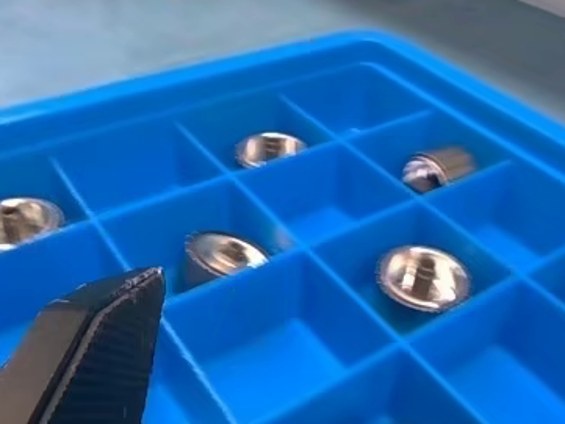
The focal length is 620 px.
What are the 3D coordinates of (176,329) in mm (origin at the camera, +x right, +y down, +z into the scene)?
(-34, 38, 201)

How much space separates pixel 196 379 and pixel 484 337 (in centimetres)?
10.4

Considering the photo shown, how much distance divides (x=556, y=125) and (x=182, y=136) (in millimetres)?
158

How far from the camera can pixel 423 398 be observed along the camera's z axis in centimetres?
18.4

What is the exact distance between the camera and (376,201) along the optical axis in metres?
0.264

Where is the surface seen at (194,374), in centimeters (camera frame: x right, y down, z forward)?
(-2.5, 4.7, 17.9)

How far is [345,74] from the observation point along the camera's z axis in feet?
1.038

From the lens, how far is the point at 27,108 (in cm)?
23.7

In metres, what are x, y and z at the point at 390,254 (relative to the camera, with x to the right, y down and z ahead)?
(0.041, 0.016, 0.233)

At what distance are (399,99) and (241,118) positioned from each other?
8.0 centimetres

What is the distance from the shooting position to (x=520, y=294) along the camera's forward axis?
0.697 ft

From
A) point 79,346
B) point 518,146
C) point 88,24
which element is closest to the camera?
point 79,346

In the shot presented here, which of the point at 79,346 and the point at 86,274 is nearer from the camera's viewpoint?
the point at 79,346

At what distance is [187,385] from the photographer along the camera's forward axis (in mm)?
189

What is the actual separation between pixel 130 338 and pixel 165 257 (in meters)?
0.165

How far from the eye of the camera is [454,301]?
21.9cm

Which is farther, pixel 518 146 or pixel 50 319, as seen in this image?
pixel 518 146

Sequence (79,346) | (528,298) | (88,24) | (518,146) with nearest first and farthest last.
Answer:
1. (79,346)
2. (528,298)
3. (518,146)
4. (88,24)

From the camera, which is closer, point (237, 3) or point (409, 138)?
point (409, 138)

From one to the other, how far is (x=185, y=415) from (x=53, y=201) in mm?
106

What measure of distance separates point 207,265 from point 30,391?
5.87 inches

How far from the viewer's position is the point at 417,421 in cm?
18.9

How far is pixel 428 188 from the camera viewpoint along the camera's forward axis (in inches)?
10.69
